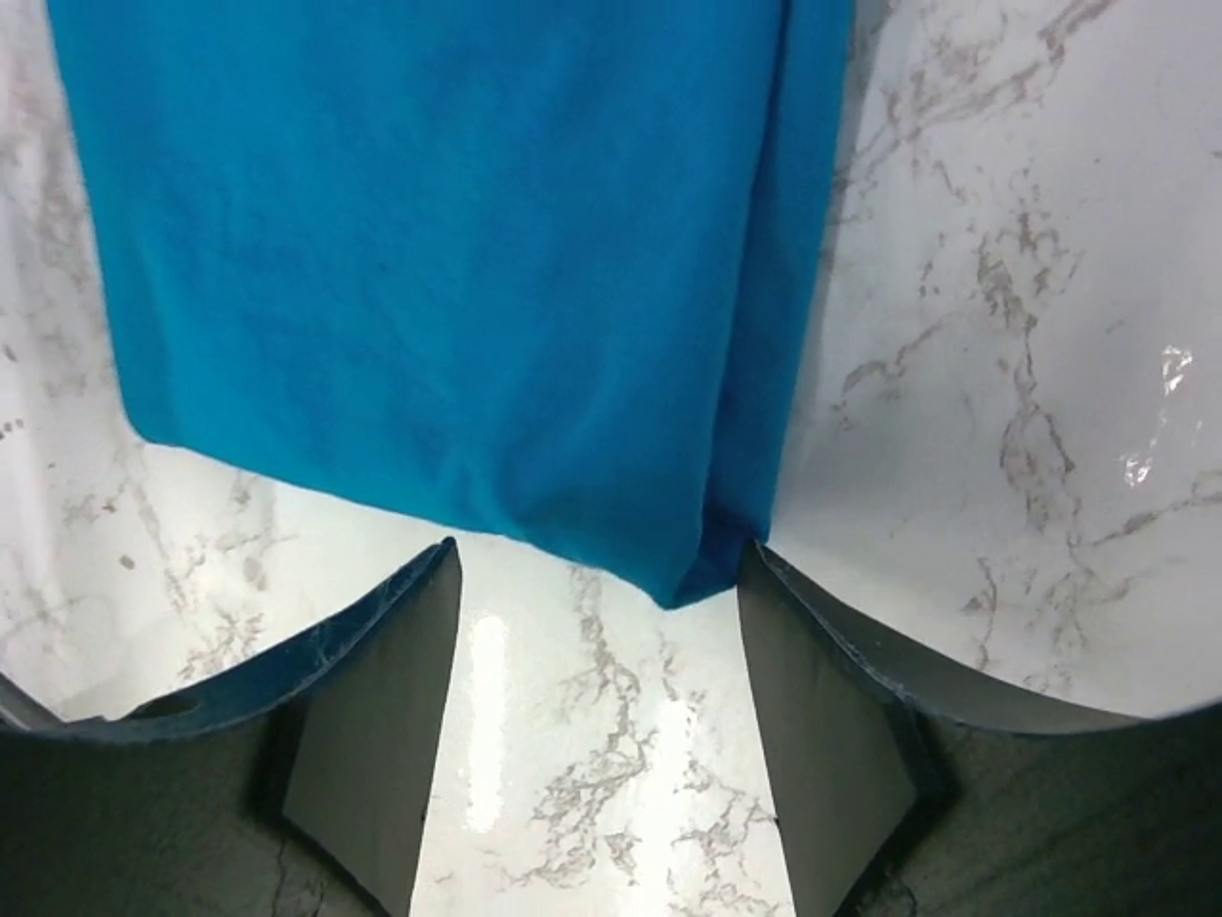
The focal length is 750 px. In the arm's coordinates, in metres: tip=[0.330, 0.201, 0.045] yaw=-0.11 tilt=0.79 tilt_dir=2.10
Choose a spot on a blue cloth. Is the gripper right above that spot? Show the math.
Blue cloth: pixel (464, 266)
Going straight down, the gripper lands at: (619, 550)
Offset right in the image: about -0.039 m
Offset up in the image: about 0.058 m
Image right, in the arm's axes = (cos(yaw), sin(yaw)) = (cos(-0.11), sin(-0.11)) = (0.994, -0.110)
Image up, in the arm's axes = (-sin(yaw), cos(yaw)) = (0.110, 0.994)
Move = offset right * image right + offset up * image up = -0.039 * (0.994, -0.110) + 0.058 * (0.110, 0.994) = (-0.032, 0.062) m
Target = tip + move = (0.330, 0.201) + (-0.032, 0.062) = (0.298, 0.263) m
Length of the move = sqrt((-0.032)^2 + 0.062^2) = 0.070 m
Lined up (within 0.02 m)? 0.070 >= 0.02, so no
